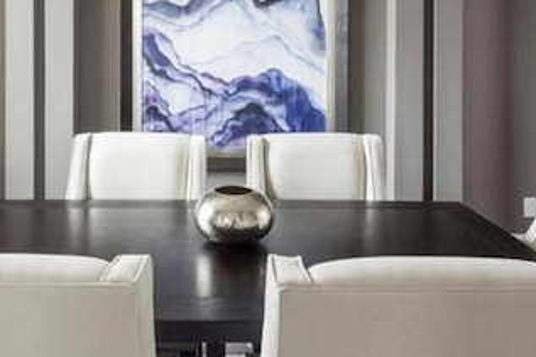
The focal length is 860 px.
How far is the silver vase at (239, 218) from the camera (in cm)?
217.8
